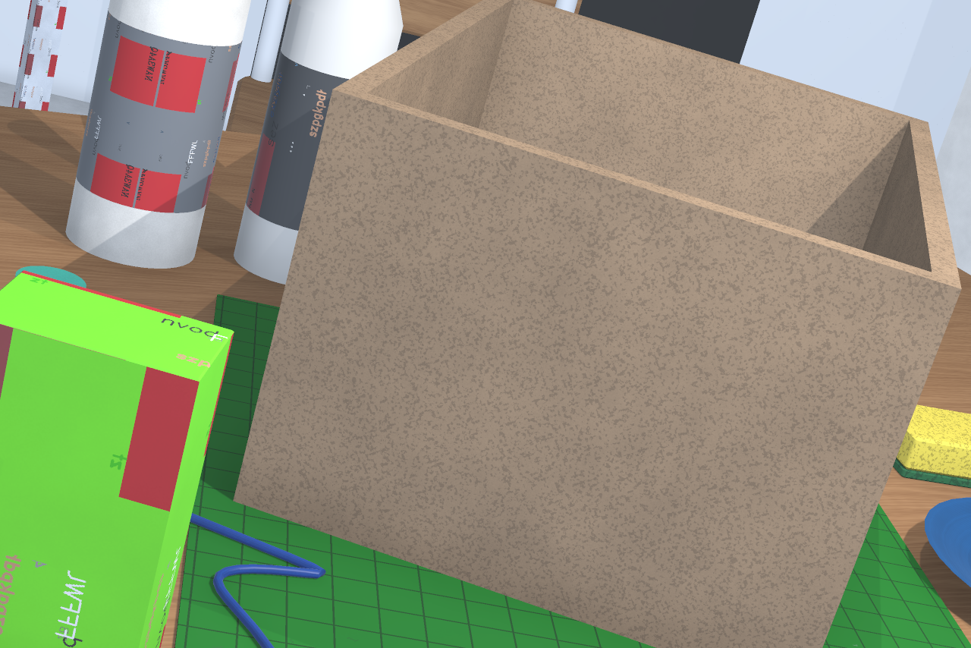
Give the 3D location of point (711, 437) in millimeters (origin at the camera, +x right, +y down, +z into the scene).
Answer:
(107, 54, 818)

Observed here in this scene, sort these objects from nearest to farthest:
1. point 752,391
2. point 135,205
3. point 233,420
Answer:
point 752,391 → point 233,420 → point 135,205

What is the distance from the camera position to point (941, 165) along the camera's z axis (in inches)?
112.03

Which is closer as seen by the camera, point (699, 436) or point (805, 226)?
point (699, 436)

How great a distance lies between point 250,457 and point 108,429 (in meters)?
0.235

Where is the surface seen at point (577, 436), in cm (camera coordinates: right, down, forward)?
(4.4, 5.4, 83.2)

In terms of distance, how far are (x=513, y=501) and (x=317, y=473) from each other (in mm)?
100

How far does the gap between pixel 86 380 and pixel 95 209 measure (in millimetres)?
525

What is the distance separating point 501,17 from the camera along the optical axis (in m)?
1.139

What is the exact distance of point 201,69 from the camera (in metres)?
1.106

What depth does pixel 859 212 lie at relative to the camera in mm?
1161

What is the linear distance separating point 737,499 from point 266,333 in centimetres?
38.1

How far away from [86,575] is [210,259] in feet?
1.825

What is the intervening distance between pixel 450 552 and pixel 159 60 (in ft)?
1.345

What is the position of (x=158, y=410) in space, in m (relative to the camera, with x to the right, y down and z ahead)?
(-0.119, 0.031, 0.633)

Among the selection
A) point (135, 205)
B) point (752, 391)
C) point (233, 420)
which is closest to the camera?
point (752, 391)

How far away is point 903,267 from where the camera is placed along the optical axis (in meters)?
0.781

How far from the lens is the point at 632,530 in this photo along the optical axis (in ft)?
2.757

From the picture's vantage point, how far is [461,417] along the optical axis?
2.759ft

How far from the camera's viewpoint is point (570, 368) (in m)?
0.822

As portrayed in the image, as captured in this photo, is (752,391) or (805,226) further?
(805,226)

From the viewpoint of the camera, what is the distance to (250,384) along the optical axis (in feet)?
3.336

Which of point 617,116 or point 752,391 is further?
point 617,116
